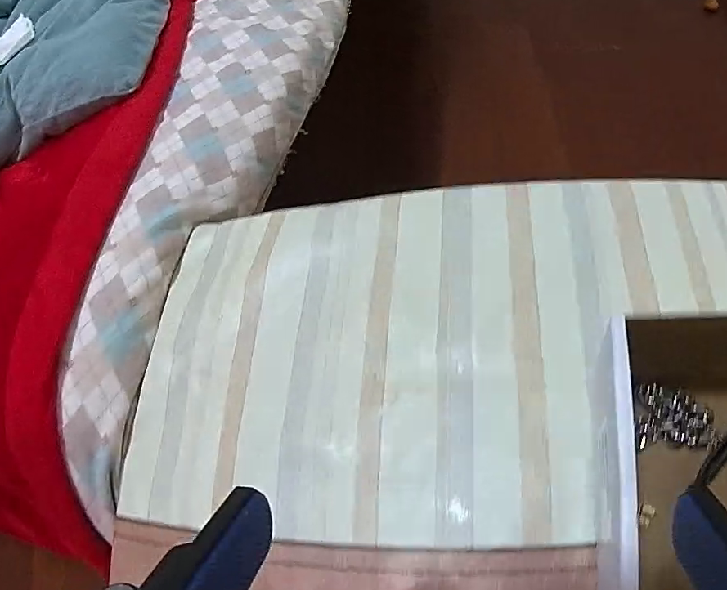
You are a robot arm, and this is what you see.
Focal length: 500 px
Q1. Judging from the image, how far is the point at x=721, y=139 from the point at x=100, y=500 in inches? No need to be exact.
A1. 46 inches

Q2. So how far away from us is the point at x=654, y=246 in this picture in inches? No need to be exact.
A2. 10 inches

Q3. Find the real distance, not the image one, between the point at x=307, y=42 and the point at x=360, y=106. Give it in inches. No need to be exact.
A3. 26 inches

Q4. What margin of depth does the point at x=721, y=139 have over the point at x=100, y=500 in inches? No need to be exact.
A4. 22 inches

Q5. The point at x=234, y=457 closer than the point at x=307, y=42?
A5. Yes

